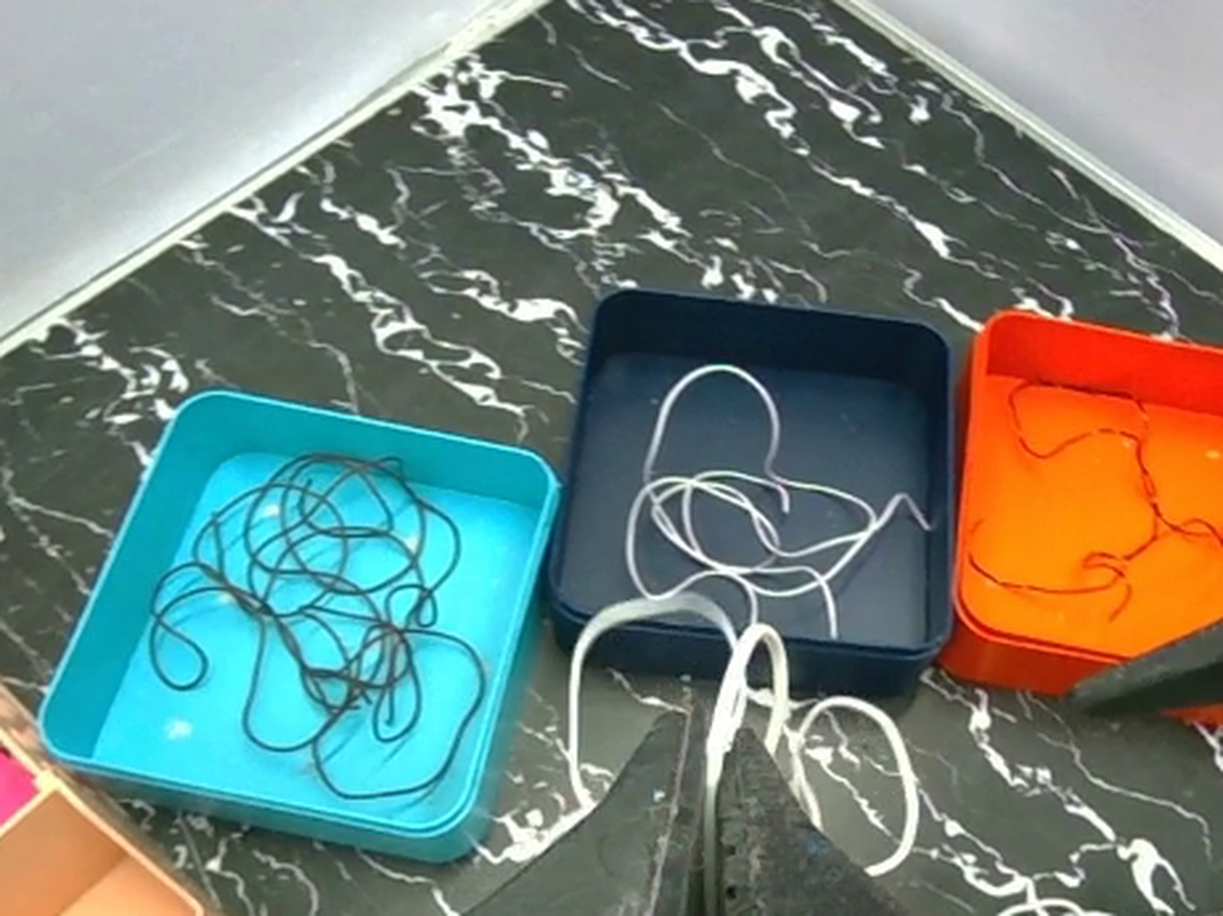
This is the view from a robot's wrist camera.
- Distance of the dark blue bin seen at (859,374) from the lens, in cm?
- About 62.8 centimetres
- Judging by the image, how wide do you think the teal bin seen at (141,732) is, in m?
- About 0.192 metres
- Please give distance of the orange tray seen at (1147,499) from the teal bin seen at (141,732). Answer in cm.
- About 51.6 centimetres
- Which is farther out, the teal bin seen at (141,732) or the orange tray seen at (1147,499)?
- The orange tray
